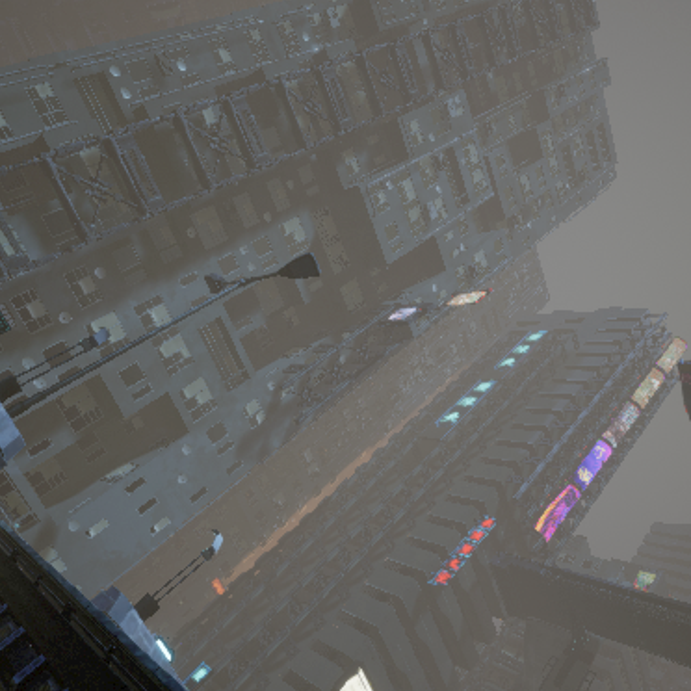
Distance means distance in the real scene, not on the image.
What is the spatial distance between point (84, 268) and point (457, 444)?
40993mm

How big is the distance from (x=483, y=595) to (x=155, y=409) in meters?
35.2

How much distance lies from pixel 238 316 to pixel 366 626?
82.9ft

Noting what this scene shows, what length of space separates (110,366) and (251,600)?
92.0ft

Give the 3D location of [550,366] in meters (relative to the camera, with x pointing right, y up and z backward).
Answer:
(22.81, -2.60, -67.50)

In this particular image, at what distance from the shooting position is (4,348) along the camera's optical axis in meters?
29.3

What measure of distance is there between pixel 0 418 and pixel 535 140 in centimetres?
5672

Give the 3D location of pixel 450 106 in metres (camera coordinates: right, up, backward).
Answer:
(8.13, 18.58, -48.28)

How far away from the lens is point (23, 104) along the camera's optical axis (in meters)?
30.4

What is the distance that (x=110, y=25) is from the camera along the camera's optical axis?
215 feet

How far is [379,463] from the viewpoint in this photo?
59391mm

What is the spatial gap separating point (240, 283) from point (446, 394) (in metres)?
46.8

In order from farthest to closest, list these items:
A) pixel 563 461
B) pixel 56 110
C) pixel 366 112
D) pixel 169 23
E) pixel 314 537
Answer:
pixel 169 23
pixel 563 461
pixel 314 537
pixel 366 112
pixel 56 110

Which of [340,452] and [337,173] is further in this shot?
[340,452]

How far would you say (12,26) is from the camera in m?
58.9

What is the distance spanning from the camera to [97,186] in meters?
30.3

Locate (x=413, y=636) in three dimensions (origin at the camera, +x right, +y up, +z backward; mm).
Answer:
(5411, -23528, -46896)

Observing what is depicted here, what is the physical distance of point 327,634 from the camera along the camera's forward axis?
4386 cm

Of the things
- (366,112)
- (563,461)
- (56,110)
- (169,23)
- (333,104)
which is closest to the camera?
(56,110)

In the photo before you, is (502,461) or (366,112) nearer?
(366,112)

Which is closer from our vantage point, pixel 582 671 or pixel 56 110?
pixel 56 110

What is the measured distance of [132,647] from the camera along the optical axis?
7.70m

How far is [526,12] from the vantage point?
57746mm
